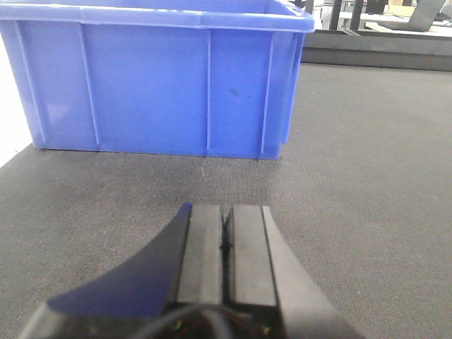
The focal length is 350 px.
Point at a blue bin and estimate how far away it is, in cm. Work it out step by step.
Position in the image: (156, 85)
Opposite edges: (15, 79), (296, 79)
Size in pixels = 296 - 15 = 281 px
Actual size ~ 32.4 cm
Depth = focal length * actual size / size in pixels = 350 * 32.4 / 281 = 40.4 cm
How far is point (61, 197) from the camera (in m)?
0.352
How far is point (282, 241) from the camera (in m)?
0.099
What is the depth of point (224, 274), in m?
0.084
